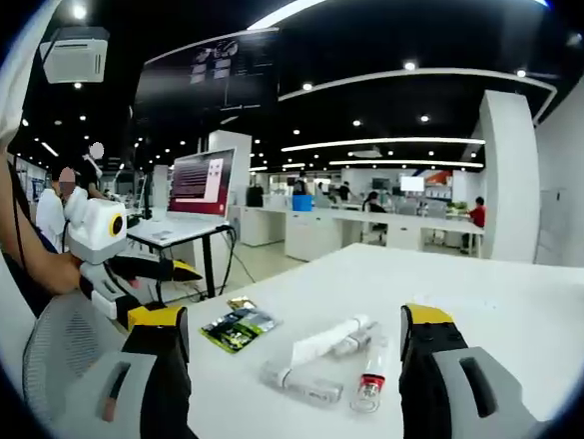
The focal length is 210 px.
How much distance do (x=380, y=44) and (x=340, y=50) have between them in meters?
0.501

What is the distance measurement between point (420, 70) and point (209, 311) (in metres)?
3.036

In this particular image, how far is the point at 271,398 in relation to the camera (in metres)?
0.213

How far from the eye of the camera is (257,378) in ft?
0.832

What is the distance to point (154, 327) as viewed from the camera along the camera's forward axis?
7.2 cm

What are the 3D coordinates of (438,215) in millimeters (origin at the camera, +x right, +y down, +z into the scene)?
(3203, -78, 3820)

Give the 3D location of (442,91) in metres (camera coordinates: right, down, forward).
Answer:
(2.313, -1.957, 2.172)

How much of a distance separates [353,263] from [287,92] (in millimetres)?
3227

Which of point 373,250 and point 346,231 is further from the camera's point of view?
point 346,231

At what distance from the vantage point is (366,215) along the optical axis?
9.626 ft

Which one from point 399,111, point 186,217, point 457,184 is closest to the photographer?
point 186,217

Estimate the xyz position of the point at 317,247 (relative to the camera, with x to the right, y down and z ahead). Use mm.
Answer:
(363, 392, 2934)

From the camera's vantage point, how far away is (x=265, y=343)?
0.347m

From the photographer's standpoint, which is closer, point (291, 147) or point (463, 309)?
point (463, 309)

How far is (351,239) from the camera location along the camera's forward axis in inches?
131.27

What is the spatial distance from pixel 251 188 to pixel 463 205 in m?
4.773

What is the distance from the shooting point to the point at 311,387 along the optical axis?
0.218 meters

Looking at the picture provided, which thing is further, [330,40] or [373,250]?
[330,40]

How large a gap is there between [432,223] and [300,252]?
1897 mm

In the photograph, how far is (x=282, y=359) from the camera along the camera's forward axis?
0.304 metres

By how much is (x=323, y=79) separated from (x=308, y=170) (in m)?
2.609

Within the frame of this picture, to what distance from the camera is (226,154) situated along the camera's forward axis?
0.639 metres

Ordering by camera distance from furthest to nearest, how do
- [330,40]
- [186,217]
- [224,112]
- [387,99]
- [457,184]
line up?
[457,184], [387,99], [330,40], [186,217], [224,112]
